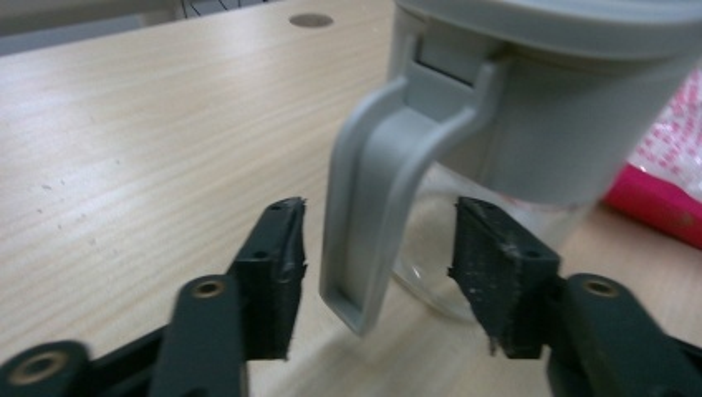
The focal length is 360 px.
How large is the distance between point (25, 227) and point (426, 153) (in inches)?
7.55

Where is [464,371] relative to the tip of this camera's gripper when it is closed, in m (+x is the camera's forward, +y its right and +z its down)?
(0.016, 0.031, 0.055)

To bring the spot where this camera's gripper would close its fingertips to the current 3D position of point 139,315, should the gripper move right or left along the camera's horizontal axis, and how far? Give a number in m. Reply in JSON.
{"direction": "left", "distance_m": 0.091}

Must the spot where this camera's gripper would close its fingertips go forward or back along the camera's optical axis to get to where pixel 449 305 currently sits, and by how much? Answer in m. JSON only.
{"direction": "forward", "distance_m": 0.033}

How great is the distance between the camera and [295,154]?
217mm

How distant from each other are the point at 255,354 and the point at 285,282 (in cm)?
1.7

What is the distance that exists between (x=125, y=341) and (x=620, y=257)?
0.218 metres

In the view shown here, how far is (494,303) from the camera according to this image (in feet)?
0.267

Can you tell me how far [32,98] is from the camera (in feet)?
0.819

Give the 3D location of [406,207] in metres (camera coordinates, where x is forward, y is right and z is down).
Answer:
(0.081, 0.012, 0.002)

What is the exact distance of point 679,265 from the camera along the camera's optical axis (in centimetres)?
17.0

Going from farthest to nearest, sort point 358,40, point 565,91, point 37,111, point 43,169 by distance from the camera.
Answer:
1. point 358,40
2. point 37,111
3. point 43,169
4. point 565,91

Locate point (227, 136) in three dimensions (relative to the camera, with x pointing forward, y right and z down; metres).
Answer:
(0.227, -0.078, -0.039)

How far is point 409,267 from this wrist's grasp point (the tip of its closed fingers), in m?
0.052

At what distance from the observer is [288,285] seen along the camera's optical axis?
83 mm

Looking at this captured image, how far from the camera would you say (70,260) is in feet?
0.505

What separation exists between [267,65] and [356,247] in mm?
256

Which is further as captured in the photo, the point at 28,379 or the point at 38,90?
the point at 38,90

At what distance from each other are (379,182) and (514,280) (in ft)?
0.113

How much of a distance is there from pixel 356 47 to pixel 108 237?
10.67 inches

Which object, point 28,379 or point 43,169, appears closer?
point 28,379

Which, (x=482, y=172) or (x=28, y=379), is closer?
(x=28, y=379)

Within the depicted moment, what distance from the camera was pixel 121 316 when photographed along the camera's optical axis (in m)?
0.137

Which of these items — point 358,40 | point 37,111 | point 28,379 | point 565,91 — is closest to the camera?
point 28,379

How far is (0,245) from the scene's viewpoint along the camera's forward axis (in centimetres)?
15.8

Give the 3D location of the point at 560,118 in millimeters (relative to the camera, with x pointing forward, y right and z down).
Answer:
(78, 46, -18)

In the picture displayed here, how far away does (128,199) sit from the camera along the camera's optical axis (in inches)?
7.18
